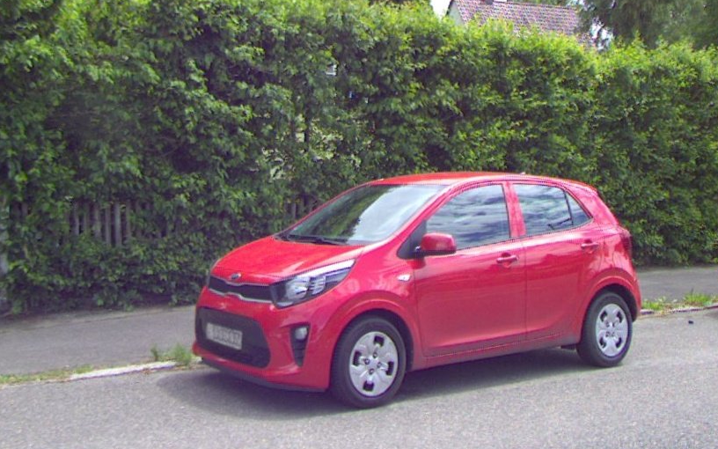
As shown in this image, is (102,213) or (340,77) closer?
(102,213)

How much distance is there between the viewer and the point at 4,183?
806 cm

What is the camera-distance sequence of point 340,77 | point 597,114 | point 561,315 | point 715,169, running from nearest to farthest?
point 561,315 < point 340,77 < point 597,114 < point 715,169

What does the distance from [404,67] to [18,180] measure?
5.29m

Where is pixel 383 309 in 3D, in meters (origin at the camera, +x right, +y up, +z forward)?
(0.14, -0.53, 5.78)

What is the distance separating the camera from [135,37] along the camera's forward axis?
844cm

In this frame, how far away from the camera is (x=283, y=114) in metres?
10.7

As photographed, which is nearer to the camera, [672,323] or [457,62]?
[672,323]

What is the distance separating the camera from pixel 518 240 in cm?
655

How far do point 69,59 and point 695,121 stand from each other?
1054cm

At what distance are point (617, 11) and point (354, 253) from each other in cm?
1751

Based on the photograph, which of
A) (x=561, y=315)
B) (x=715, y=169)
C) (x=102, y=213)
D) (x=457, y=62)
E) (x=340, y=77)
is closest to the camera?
(x=561, y=315)

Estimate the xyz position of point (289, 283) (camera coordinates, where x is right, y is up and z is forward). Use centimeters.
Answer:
(-47, -37, 571)

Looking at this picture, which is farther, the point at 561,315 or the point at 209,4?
the point at 209,4

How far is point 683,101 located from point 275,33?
7.45 m

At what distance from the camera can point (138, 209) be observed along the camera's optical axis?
8.88 m

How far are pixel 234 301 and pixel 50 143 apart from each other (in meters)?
3.68

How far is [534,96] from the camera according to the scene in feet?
38.5

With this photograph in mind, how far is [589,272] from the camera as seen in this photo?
23.0 feet

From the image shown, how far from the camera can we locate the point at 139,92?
964 centimetres

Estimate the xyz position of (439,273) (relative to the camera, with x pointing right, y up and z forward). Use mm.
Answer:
(536, -313, 6058)

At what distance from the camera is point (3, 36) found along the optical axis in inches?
303

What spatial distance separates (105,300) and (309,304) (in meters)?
3.88
